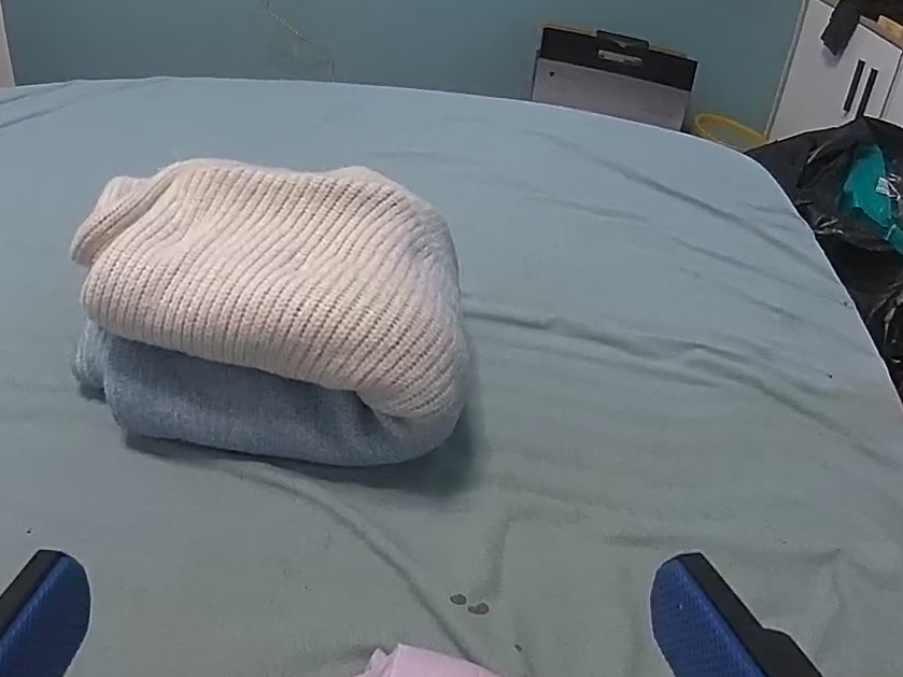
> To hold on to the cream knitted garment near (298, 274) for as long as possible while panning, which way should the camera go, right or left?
left
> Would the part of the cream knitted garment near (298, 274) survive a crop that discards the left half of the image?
no
